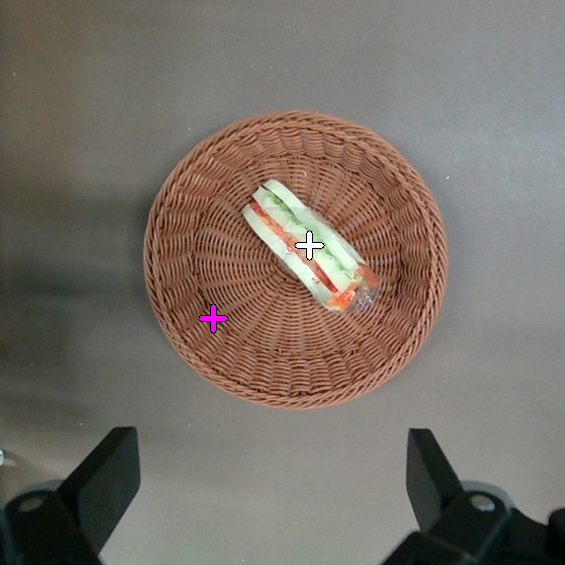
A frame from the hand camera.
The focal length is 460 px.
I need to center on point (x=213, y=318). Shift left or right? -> left
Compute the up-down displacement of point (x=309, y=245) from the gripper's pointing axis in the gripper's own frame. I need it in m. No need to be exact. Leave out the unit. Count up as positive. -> 0.05
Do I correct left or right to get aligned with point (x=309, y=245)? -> right
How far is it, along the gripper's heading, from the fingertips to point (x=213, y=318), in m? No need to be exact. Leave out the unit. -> 0.34
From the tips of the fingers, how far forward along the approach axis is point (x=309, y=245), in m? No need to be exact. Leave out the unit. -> 0.24
